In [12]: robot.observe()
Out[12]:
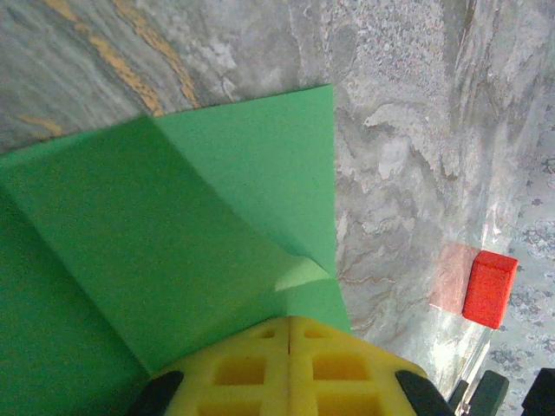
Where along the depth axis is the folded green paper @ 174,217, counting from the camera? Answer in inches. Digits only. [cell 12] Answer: 2.4
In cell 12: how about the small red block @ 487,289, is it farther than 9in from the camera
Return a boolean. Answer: True
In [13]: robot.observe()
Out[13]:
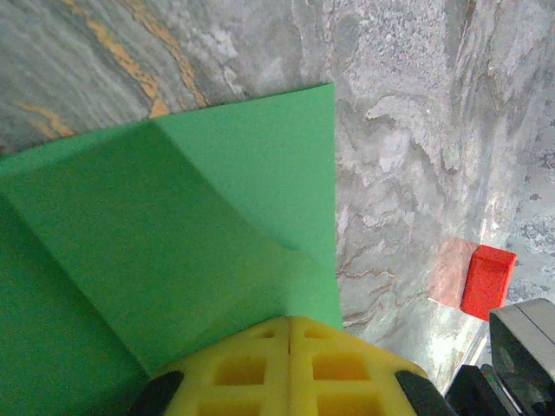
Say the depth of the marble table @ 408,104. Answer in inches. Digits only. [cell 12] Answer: 4.9
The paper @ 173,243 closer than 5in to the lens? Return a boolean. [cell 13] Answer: True
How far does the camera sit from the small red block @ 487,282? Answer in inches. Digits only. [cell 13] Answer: 11.6
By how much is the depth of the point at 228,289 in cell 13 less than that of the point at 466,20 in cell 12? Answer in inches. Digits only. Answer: 3.0
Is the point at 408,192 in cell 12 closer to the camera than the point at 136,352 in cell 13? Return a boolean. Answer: False
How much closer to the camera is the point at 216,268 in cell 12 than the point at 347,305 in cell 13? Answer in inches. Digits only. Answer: 2.2
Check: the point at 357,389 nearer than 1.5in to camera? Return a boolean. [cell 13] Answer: False
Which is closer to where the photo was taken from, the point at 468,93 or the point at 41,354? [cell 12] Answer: point at 41,354
